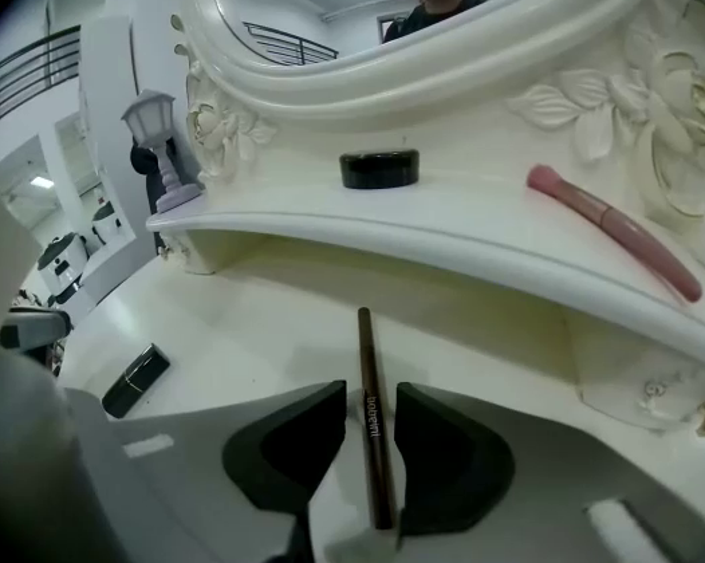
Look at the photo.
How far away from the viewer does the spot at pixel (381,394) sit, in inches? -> 4.2 in
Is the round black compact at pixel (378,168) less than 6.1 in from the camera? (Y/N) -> Y
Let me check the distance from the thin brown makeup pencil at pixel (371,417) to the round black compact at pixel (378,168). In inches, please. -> 5.3 in
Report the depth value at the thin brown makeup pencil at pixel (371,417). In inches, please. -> 3.7 in
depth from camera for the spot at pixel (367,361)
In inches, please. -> 4.7 in
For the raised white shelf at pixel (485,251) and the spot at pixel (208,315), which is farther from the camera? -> The spot at pixel (208,315)
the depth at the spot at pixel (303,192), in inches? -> 5.0 in
